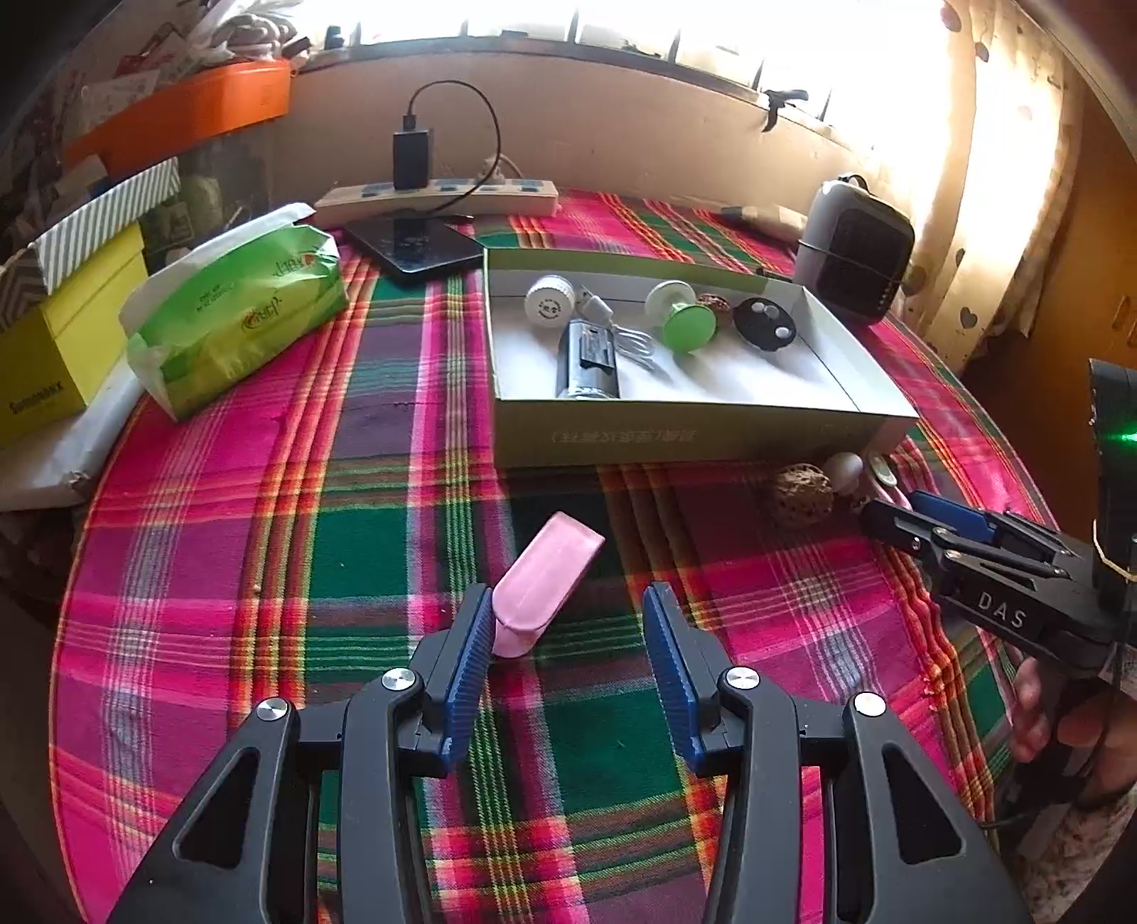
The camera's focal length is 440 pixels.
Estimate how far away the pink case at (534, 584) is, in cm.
13.1
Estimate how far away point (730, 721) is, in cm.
7.0
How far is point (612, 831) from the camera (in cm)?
9.7
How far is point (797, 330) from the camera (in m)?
0.294
